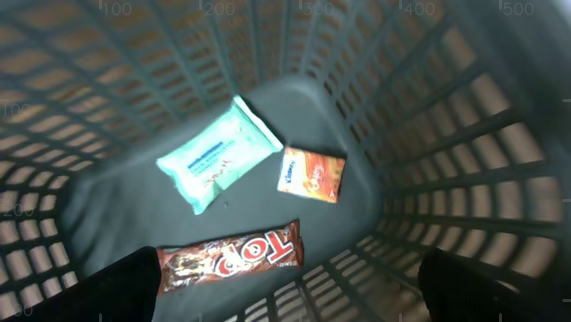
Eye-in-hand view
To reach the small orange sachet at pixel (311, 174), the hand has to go right.
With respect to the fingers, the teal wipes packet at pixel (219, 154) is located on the left.
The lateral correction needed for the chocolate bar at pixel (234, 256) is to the left.
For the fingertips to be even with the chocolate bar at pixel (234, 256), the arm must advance 17.8 cm.
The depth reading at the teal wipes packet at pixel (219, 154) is 34.0 cm.
